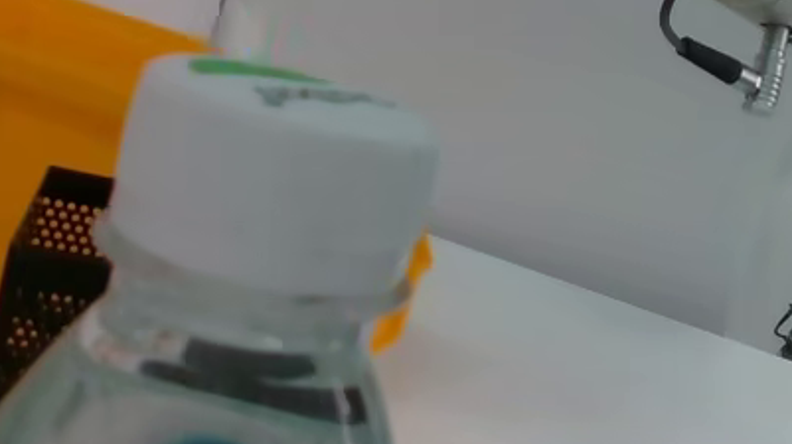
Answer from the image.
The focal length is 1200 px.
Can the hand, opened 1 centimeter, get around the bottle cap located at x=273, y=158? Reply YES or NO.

NO.

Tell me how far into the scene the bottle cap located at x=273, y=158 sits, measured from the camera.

11.3 centimeters from the camera.

